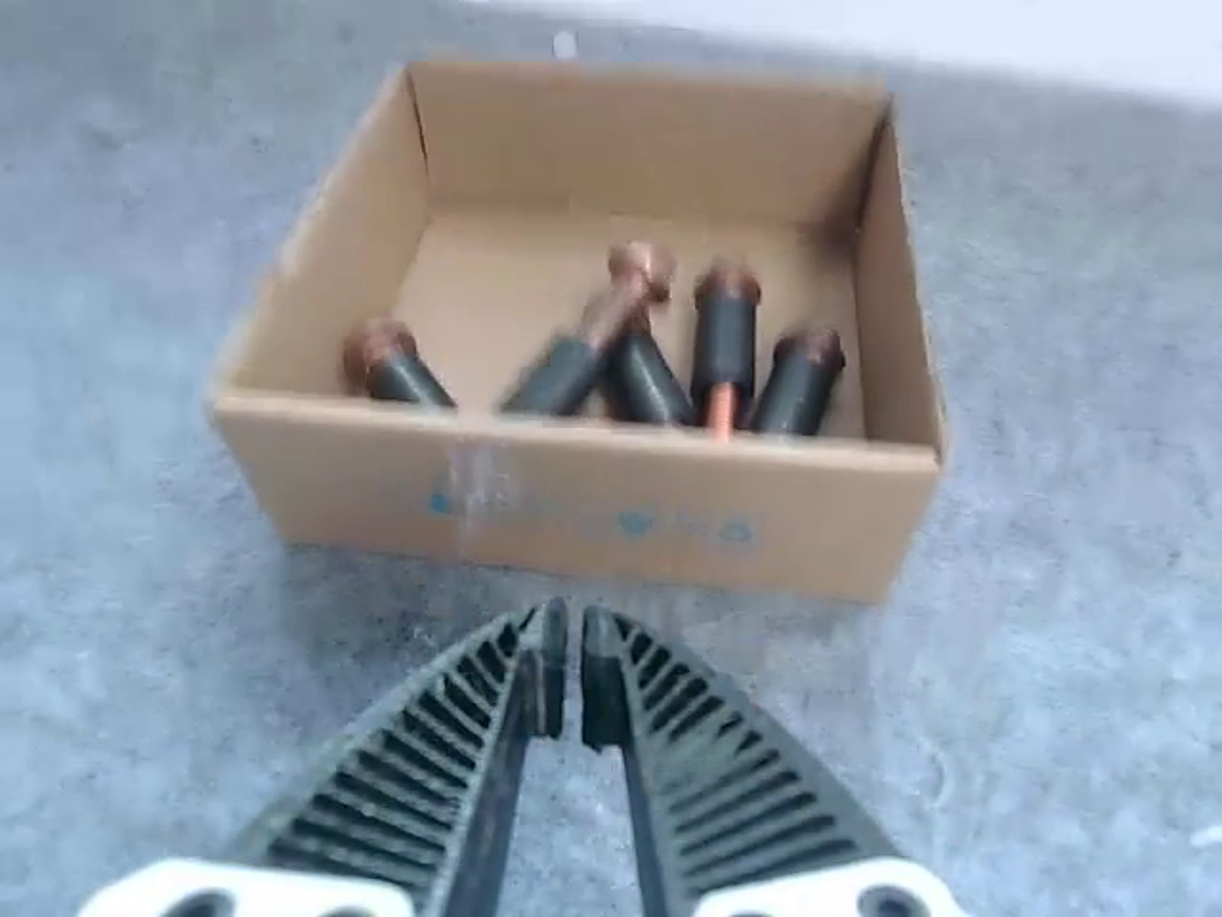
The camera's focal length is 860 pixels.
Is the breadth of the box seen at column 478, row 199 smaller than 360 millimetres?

Yes.

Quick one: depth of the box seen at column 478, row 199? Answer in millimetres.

I'd say 303 millimetres.

